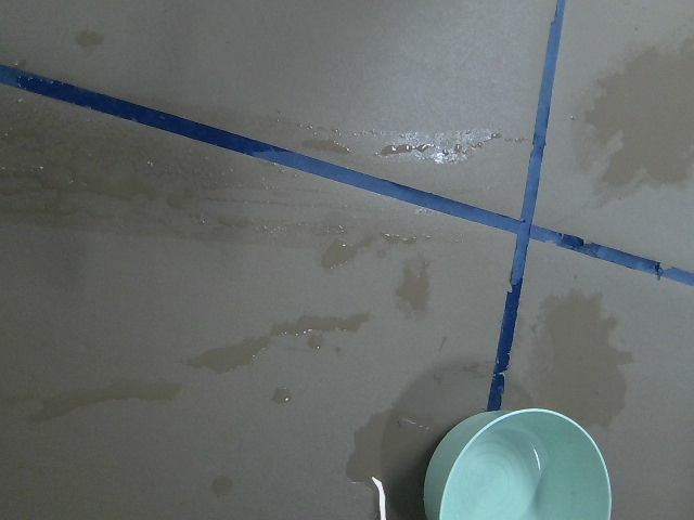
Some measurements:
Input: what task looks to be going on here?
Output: It isn't certain, but it could be wiping up or cleaning the wet patches on the surface.
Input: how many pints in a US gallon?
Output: 8 pints
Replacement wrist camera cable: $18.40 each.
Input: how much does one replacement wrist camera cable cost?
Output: One replacement wrist camera cable costs $18.40.
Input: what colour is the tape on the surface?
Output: The tape is blue.
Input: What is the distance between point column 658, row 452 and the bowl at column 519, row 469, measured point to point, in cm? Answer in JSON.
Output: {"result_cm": 12.8}
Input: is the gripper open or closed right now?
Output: Can't tell, no gripper fingers are clearly visible in this view.
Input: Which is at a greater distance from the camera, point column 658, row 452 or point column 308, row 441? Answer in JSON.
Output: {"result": "point column 658, row 452"}
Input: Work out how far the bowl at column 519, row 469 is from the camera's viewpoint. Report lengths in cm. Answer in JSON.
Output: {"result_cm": 33.8}
